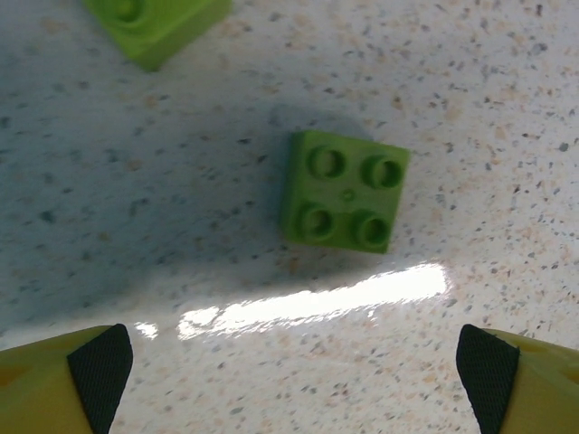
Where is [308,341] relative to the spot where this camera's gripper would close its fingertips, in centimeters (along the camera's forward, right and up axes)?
(3.5, 0.5, -1.1)

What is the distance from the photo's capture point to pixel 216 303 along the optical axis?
0.12 meters

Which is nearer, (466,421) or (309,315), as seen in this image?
(309,315)

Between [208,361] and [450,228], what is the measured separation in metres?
0.10

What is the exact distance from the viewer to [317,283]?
124mm

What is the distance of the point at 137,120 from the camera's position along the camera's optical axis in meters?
0.10

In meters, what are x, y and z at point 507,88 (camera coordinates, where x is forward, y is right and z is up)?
(0.120, 0.075, 0.044)

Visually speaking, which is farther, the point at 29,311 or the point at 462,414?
the point at 462,414

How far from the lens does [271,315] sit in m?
0.12

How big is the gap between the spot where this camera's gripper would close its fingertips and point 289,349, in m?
0.04

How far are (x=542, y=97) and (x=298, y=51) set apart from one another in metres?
0.09

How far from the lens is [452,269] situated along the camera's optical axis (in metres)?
0.13

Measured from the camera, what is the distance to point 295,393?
0.432ft

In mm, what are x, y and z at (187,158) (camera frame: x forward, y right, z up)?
(108, -31, 18)

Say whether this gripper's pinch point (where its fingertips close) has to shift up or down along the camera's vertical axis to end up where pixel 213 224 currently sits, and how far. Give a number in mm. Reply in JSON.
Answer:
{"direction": "up", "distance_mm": 32}

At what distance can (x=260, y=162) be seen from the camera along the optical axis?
0.11 meters

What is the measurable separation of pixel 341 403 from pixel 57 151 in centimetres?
13.2

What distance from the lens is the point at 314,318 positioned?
0.13 m

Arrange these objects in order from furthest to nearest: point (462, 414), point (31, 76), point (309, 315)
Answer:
point (462, 414), point (309, 315), point (31, 76)

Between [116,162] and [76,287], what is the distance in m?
0.04

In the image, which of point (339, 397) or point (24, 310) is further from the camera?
point (339, 397)

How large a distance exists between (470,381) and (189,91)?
11.0 centimetres

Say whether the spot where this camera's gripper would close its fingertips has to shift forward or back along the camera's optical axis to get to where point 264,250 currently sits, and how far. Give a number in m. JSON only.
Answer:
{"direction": "forward", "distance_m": 0.025}

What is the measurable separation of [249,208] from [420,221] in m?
0.06

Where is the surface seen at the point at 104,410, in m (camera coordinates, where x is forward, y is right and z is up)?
(0.082, -0.043, -0.045)

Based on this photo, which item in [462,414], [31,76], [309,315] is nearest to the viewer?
[31,76]

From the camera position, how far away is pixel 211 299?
11.9cm
